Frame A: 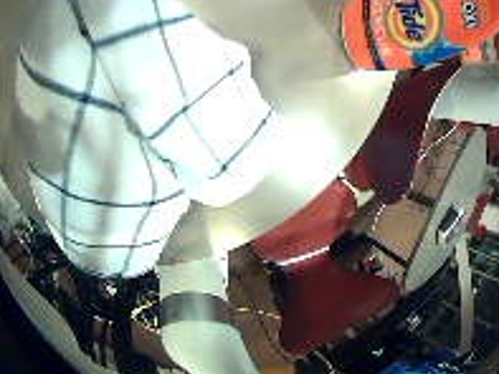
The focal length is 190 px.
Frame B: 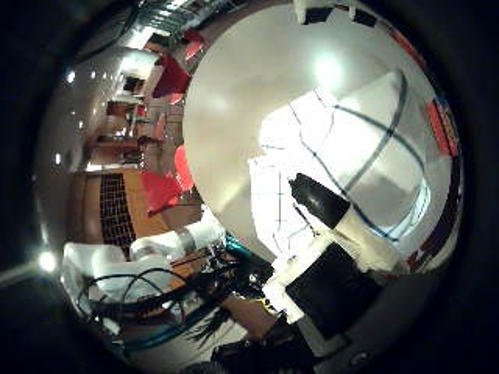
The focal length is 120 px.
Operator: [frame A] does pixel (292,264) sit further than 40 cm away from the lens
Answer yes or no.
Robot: yes
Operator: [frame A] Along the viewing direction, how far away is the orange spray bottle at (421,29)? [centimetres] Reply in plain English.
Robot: Looks like 8.7 cm.
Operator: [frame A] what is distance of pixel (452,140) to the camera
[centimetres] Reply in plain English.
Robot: Approximately 154.4 cm.
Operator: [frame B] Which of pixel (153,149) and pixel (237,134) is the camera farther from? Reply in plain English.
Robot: Pixel (153,149) is deeper.
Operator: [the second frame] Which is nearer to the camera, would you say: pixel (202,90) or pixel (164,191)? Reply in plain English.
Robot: The closer one is pixel (202,90).
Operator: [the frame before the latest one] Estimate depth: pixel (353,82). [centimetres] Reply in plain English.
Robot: Maybe 22.1 cm.
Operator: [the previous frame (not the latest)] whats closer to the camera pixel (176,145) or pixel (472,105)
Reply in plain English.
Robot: Pixel (176,145) is closer to the camera.
